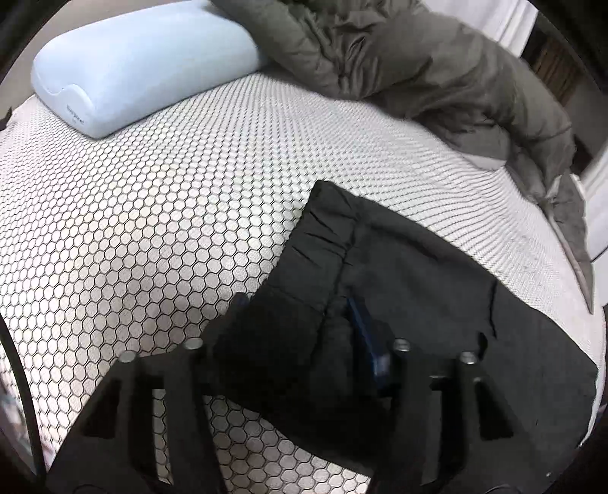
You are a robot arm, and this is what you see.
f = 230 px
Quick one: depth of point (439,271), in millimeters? 178
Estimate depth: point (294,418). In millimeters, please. 104
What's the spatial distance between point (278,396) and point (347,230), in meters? 0.11
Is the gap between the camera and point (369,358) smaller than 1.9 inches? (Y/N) N.
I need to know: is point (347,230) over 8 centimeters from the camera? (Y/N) Y.
